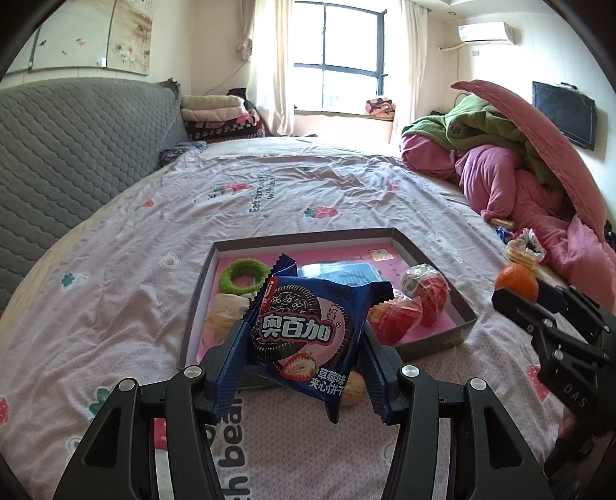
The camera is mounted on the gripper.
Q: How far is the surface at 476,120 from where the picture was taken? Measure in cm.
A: 56.6 centimetres
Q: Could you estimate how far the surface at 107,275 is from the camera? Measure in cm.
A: 30.0 centimetres
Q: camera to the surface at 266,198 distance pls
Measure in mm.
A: 552 millimetres
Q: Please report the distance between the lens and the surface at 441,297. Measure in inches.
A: 8.8 inches
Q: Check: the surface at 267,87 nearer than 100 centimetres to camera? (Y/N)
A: N
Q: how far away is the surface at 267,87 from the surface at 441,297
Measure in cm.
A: 271.9 centimetres
